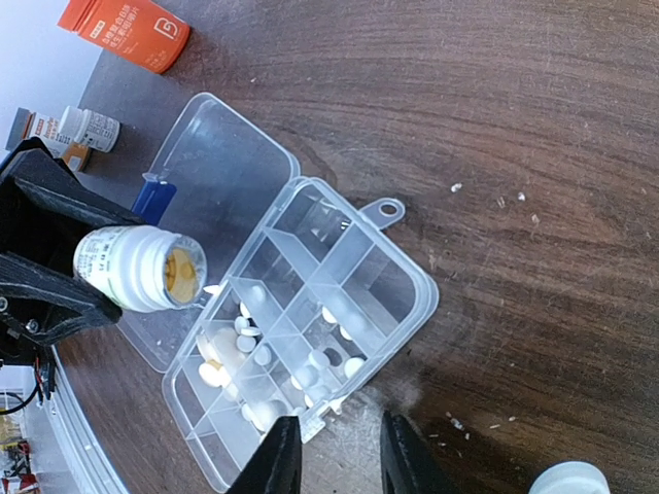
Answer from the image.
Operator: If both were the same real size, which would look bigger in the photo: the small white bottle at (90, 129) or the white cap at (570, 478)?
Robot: the white cap
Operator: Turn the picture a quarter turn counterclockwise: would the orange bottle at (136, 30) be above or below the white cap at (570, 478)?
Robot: below
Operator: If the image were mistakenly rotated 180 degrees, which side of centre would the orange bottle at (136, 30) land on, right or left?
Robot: right
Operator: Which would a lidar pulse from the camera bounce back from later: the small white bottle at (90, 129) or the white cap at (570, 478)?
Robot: the small white bottle
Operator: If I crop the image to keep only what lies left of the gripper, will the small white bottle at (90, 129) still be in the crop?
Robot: yes
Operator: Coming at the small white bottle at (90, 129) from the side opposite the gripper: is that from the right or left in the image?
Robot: left
